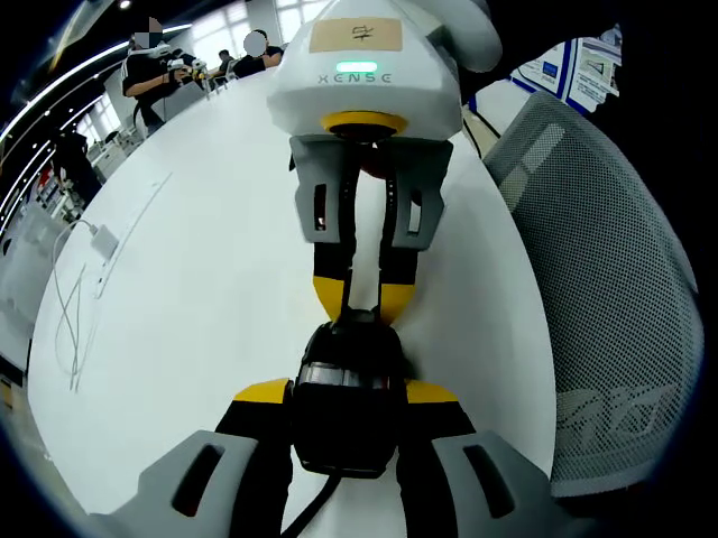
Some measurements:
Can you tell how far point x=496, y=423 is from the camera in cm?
13.2 centimetres
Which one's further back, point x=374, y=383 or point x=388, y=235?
point x=388, y=235
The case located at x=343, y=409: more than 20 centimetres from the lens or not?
nope
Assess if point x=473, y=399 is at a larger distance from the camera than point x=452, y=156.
nope
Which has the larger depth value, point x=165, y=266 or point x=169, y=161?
point x=169, y=161
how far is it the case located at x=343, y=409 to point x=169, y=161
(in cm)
63.5 centimetres
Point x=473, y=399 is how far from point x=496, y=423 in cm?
3.1 centimetres
